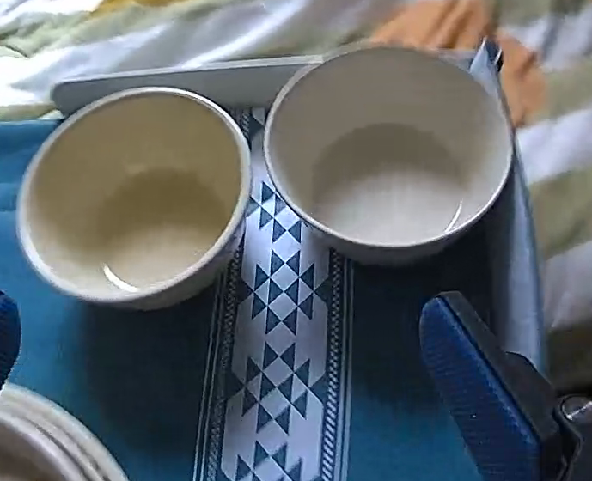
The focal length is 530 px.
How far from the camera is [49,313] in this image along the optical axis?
0.272 m

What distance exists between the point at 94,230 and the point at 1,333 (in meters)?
0.181

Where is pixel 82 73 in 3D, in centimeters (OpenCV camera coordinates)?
(-25.3, -19.6, 56.7)

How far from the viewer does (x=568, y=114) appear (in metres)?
0.496

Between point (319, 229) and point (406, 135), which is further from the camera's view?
point (406, 135)

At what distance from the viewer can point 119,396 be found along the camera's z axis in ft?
0.825

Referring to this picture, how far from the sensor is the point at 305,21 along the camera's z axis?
0.572 meters

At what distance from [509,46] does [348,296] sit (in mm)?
426

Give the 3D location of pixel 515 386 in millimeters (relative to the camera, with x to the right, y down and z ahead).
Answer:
(41, 28, 89)

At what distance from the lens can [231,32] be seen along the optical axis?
57.1cm

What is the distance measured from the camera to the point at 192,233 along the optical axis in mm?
275

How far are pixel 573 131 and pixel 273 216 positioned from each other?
373mm

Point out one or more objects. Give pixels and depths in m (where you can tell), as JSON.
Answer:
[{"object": "cream bowl", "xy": [134, 194], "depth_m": 0.284}, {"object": "low white rail", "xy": [181, 83]}, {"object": "white bowl", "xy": [387, 152], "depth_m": 0.284}]

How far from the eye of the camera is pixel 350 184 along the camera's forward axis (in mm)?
281

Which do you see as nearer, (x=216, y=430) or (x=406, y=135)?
(x=216, y=430)

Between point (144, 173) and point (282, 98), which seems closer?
point (282, 98)

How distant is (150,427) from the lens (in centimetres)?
24.5

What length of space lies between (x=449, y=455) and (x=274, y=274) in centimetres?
12.9
